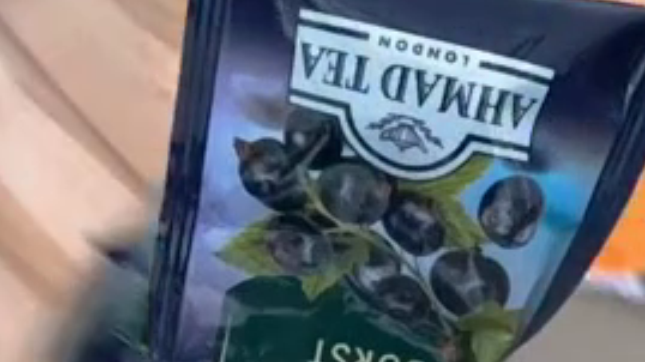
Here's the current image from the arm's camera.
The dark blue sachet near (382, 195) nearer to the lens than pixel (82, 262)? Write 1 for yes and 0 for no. 1
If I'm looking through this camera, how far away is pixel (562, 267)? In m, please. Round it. Roughly 0.10 meters from the viewpoint.
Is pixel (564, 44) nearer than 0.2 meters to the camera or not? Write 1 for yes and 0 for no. 1
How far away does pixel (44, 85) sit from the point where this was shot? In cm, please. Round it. About 45 centimeters.
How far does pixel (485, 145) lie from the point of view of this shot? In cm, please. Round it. 10 centimeters, roughly.
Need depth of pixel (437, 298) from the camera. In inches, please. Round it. Pixel (437, 298) sits about 4 inches away.
